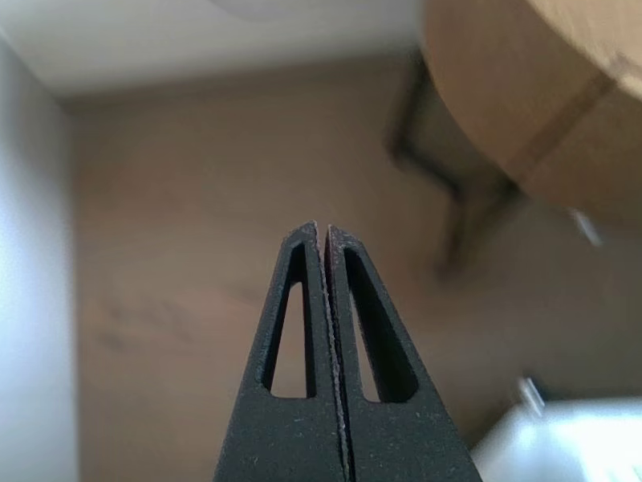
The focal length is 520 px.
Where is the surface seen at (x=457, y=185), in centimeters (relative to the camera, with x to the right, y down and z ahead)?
(23.6, -9.5, 93.9)

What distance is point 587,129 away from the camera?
1.216 feet

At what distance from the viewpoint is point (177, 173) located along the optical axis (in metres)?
0.946

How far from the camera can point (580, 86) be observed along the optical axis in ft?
1.146

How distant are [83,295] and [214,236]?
0.252m

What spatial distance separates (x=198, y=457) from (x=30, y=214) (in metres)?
0.467

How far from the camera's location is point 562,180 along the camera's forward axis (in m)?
0.434

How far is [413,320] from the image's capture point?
892mm

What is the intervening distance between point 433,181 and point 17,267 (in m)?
0.692

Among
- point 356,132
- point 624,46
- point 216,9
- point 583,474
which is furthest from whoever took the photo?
point 356,132

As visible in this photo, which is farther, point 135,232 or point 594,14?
point 135,232

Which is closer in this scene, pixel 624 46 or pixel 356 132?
pixel 624 46

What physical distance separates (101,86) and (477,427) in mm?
867

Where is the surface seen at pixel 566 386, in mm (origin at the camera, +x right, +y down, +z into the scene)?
(396, 237, 868)

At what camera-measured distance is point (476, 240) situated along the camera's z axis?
937mm

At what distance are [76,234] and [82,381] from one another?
25.9 centimetres

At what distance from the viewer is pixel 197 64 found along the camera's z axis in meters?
0.905

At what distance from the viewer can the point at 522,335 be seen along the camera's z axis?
2.916ft

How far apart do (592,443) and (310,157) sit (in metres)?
0.619

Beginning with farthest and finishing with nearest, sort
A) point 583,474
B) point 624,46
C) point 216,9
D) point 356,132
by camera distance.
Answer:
point 356,132 → point 216,9 → point 583,474 → point 624,46

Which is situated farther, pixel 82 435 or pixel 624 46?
pixel 82 435

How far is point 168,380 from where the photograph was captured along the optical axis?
2.792ft

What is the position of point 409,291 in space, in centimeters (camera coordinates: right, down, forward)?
(14.9, 8.7, 90.5)
